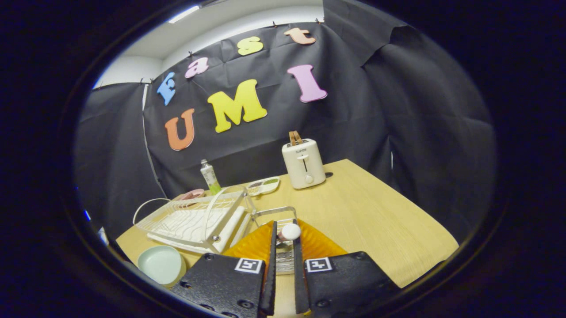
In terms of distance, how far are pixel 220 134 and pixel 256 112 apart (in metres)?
0.263

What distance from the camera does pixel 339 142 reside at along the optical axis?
746mm

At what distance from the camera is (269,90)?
722 millimetres

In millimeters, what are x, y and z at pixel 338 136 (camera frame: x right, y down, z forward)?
(280, -160, 739)

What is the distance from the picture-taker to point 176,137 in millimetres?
772

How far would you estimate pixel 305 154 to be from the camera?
0.426 meters

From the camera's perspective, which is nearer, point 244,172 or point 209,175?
point 209,175

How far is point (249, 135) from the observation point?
2.521 ft

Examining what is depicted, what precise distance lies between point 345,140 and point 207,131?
2.697ft

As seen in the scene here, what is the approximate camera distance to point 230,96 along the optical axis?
731 mm

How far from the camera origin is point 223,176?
2.664ft

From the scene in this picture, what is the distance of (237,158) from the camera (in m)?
0.792

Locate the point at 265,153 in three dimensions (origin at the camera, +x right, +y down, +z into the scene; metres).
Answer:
(-0.120, -0.048, 0.785)

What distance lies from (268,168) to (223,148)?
300 mm

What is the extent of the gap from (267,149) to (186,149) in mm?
573
